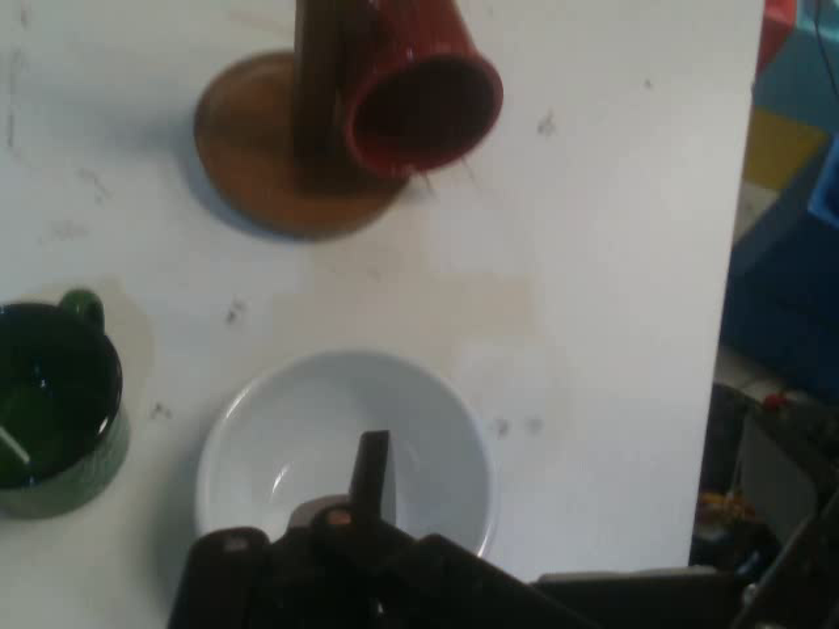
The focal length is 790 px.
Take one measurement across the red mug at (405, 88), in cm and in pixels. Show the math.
Real size ≈ 9.4 cm
Edges: (341, 88), (502, 88)
Size in pixels = 502 - 341 = 161 px
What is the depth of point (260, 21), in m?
0.592
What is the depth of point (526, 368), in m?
0.507
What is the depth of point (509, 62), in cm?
62.2
